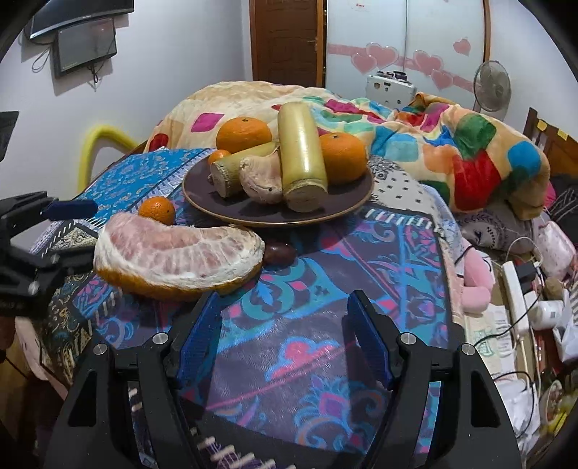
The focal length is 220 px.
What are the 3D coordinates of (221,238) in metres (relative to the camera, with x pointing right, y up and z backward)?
(-0.039, 0.000, -0.139)

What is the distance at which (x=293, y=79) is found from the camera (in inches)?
82.65

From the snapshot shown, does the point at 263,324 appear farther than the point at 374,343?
Yes

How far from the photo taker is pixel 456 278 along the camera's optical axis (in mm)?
142

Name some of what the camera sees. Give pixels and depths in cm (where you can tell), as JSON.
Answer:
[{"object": "power strip", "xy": [517, 292]}, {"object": "peeled pomelo wedge", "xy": [177, 253], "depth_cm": 11.8}, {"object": "dark round plate", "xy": [202, 202]}, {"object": "colourful blanket", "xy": [452, 144], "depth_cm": 42.9}, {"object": "loose orange", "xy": [157, 209], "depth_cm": 16.9}, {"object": "small dark red fruit", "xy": [279, 253], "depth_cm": 15.4}]

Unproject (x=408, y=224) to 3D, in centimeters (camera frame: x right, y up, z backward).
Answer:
(11.4, 1.4, -17.9)

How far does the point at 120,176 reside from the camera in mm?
295

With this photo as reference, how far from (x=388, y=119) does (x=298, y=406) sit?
3.232 ft

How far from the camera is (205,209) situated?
16.4 centimetres

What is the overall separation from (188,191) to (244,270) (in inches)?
4.35

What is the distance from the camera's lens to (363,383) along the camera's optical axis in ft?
0.309

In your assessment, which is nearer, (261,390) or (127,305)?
(261,390)

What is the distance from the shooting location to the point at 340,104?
794 millimetres

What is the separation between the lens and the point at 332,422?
0.080 metres

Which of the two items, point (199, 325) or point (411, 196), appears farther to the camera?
point (411, 196)

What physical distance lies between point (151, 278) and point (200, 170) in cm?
16.5

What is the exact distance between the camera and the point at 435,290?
0.130 metres

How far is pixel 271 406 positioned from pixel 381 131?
1.839ft
